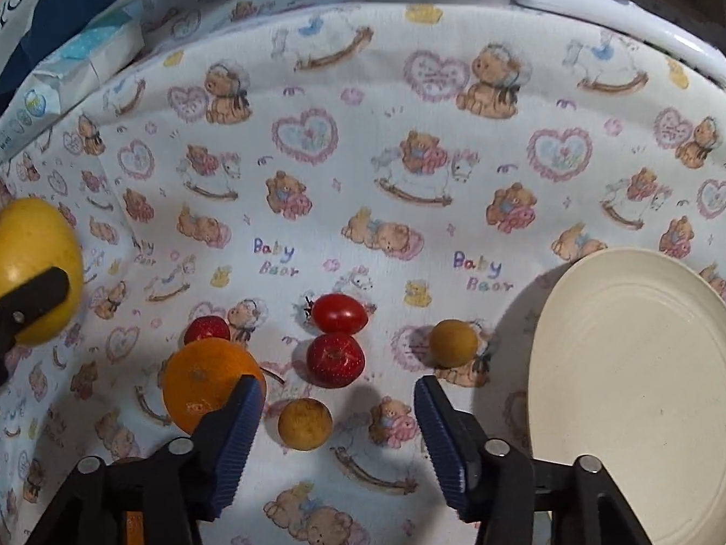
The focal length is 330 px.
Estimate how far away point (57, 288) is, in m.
0.119
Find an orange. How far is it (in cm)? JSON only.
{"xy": [207, 379], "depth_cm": 13.2}
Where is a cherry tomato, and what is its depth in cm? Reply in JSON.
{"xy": [338, 314], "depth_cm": 16.6}
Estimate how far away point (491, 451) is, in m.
0.070
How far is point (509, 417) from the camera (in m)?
0.134
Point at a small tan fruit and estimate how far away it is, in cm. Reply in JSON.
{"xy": [304, 424], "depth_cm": 13.3}
